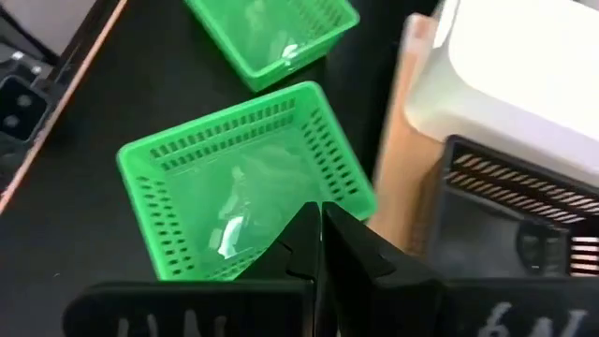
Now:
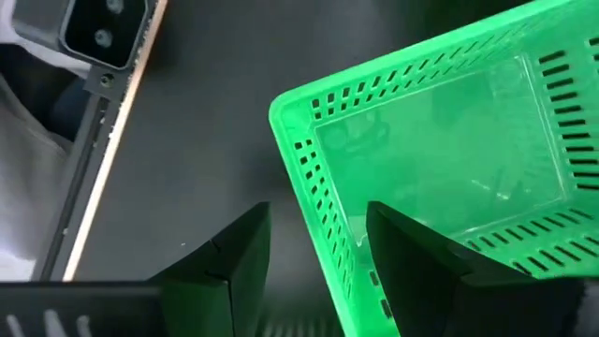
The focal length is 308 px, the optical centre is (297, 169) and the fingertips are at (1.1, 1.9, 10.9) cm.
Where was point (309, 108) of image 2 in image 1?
[151, 157]
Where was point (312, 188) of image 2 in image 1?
[155, 212]
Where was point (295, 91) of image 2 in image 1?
[137, 144]
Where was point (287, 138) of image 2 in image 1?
[133, 175]
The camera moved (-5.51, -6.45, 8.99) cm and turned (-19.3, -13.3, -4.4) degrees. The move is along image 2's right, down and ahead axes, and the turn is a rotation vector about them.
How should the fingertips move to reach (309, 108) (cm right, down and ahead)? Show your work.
Match in image 1: (151, 157)
Lens distortion: small
Corrected for the turn = (151, 157) rotated by (19.3, 13.3, 4.4) degrees = (229, 44)
Parallax in x = 229 - 309 = -80 px
Pixels from centre = 229 - 297 = -68 px
Depth = (focal length * move right - pixels from centre * move ahead) / parallax = (308 * (-5.51) - (-68) * 8.99) / (-80) = (-1697.08 - (-611.32)) / (-80) = -1085.76 / (-80) = 13.6 cm
Right of the camera = (x - centre x) * depth / focal length = (309 - 297) * 13.6 / 308 = 0.5 cm
Down from the camera = (y - centre y) * depth / focal length = (108 - 169) * 13.6 / 308 = -2.7 cm
From the fingertips = (right, down, depth) - fingertips = (0.5, -2.7, 13.6) - (1.1, 1.9, 10.9) = (-0.6, -4.6, 2.7) cm
If I closed now, would that point be between the fingertips? no
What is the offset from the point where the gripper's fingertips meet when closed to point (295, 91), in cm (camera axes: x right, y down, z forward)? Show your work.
Match in image 1: (137, 144)
Lens distortion: small
Corrected for the turn = (137, 144) rotated by (19.3, 13.3, 4.4) degrees = (216, 29)
Parallax in x = 216 - 295 = -79 px
Pixels from centre = 216 - 297 = -81 px
Depth = (focal length * move right - pixels from centre * move ahead) / parallax = (308 * (-5.51) - (-81) * 8.99) / (-79) = (-1697.08 - (-728.19)) / (-79) = -968.89 / (-79) = 12.3 cm
Right of the camera = (x - centre x) * depth / focal length = (295 - 297) * 12.3 / 308 = -0.1 cm
Down from the camera = (y - centre y) * depth / focal length = (91 - 169) * 12.3 / 308 = -3.1 cm
From the fingertips = (right, down, depth) - fingertips = (-0.1, -3.1, 12.3) - (1.1, 1.9, 10.9) = (-1.2, -5.0, 1.4) cm
If I closed now, would that point be between the fingertips? no
